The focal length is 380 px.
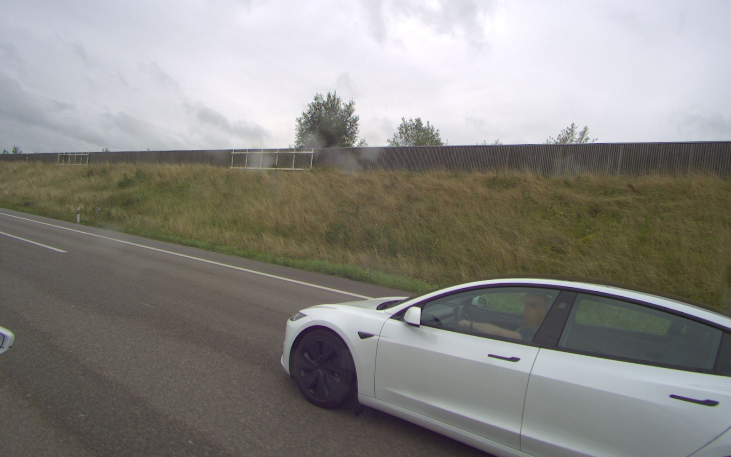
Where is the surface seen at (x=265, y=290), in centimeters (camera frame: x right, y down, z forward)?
(-247, 120, 909)

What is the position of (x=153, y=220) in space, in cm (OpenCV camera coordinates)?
(-1653, -137, 2909)

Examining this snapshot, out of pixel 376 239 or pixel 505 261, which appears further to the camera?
pixel 376 239

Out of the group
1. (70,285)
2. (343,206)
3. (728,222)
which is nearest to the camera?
(70,285)

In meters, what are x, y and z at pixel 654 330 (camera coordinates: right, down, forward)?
(1.90, 0.58, 2.48)

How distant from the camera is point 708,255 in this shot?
14.2 m

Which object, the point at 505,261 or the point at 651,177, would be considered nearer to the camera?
the point at 505,261

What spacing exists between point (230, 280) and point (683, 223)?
18.0 meters

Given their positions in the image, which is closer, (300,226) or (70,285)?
(70,285)

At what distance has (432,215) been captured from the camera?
67.8 feet

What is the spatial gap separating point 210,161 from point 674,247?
3869 centimetres

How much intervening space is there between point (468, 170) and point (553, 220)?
27.3 feet

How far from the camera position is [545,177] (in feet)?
74.4

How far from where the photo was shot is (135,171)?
4265 centimetres

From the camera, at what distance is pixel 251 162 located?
119 feet

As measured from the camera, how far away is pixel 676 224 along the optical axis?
15871mm

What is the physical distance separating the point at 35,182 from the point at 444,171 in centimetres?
5617

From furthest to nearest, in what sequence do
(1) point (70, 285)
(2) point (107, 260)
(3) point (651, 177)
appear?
(3) point (651, 177) > (2) point (107, 260) > (1) point (70, 285)

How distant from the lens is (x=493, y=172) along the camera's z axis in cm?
2418

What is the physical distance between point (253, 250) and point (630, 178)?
20.8 metres

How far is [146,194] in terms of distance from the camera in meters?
35.7

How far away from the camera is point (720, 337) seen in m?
2.17

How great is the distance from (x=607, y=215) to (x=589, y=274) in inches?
182
